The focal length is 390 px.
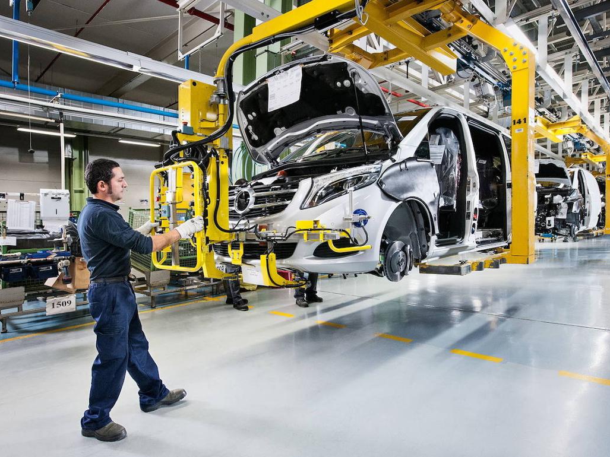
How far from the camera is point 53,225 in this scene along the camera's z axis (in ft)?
17.7

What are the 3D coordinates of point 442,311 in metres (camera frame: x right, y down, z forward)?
(1.64, 0.98, 4.54)

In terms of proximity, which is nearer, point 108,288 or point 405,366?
point 108,288

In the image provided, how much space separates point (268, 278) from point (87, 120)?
417 inches

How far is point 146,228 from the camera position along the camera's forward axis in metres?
2.84

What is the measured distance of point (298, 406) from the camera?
7.66 feet

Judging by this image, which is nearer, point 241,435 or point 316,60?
point 241,435

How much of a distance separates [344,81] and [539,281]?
5092 mm

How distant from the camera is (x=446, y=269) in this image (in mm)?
3450

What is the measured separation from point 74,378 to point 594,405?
3.45m

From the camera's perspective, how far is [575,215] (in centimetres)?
864

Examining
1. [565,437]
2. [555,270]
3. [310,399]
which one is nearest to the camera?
[565,437]

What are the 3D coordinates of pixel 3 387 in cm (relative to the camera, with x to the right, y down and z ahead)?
(-206, 110, 284)

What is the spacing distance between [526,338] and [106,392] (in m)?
3.31

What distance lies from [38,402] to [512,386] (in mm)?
3030

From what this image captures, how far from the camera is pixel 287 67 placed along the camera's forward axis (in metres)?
3.32

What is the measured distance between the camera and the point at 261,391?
8.45 ft

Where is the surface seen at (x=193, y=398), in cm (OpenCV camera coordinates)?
(-70, 108, 253)

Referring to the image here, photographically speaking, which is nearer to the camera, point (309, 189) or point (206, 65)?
point (309, 189)

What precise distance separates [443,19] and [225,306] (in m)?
4.23

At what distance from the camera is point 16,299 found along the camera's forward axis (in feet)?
14.2

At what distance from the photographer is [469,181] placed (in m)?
4.09

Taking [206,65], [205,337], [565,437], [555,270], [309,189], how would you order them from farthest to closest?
[206,65] > [555,270] > [205,337] > [309,189] > [565,437]
